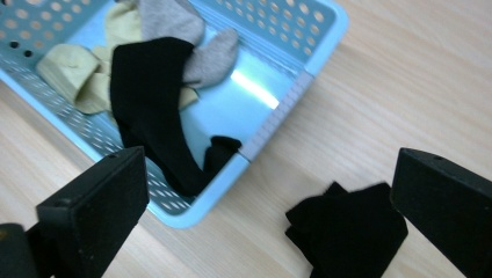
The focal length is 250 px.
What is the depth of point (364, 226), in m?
0.216
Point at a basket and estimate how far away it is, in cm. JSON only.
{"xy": [291, 30], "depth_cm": 25.1}
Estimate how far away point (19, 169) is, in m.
0.269
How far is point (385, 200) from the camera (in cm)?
22.0
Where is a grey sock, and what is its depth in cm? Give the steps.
Position in the image: (209, 65)
Edges: (192, 86), (233, 30)
Size in pixels = √((233 − 192)² + (86 − 30)²) = 69 px
Real size ≈ 7.6 cm
Distance from the camera = focal length × real size ÷ size in pixels = 250 × 7.6 ÷ 69 = 27.5 cm
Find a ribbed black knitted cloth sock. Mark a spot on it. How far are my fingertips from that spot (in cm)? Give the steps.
Where the fingertips would meet: pixel (265, 153), depth ≈ 11.2 cm
Ribbed black knitted cloth sock: pixel (347, 232), depth ≈ 21.7 cm
Ahead = object depth − fingertip depth = 21.7 − 11.2 = 10.5 cm
Right of the fingertips ≈ 7.9 cm
Down from the fingertips ≈ 7.4 cm
Total distance = √(ahead² + right² + down²) = √(10.5² + 7.9² + 7.4²) = 15.1 cm
